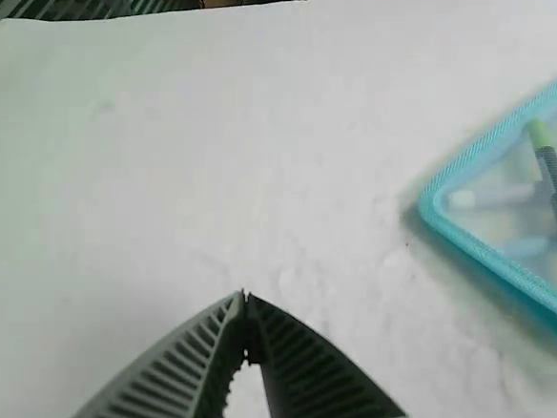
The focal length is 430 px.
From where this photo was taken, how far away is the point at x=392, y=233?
259 mm.

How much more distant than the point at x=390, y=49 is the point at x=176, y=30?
78 mm.

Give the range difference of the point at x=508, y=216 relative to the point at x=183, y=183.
-63 mm.

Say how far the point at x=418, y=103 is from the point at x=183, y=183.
181 mm.

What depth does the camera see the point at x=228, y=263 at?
267 mm.

